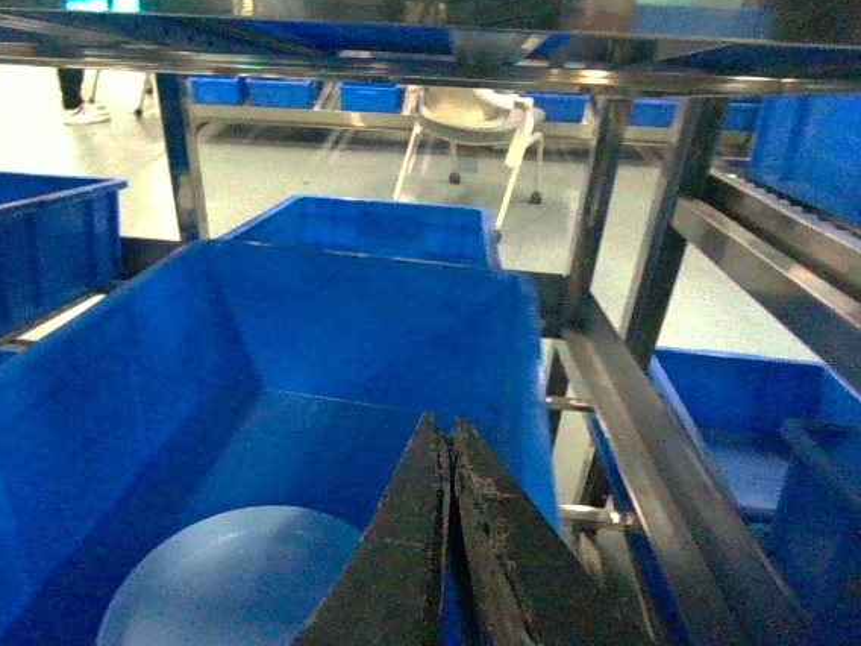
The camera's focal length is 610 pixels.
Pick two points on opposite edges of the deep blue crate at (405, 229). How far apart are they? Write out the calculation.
True size ≈ 33.4 cm
Edges: (259, 215), (494, 239)
Apparent size = √((494 - 259)² + (239 - 215)²) = 236 px
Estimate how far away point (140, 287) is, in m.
0.49
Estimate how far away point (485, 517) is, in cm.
7.5
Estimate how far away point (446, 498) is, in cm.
8.1
